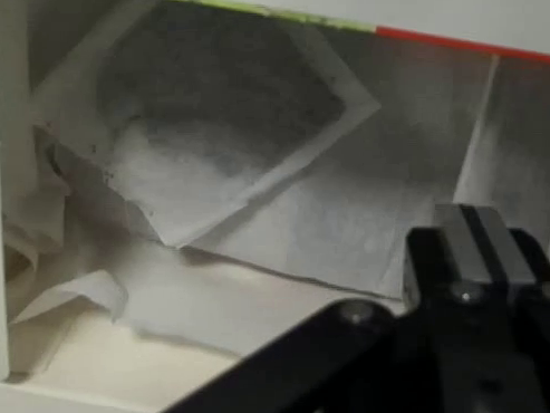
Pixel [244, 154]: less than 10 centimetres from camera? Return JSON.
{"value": false}
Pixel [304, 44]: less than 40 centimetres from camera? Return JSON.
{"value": true}
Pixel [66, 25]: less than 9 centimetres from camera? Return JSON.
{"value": false}
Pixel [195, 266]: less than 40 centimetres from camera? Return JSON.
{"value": true}
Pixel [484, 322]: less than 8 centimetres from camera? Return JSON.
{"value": false}
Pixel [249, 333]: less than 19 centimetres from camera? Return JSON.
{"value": false}
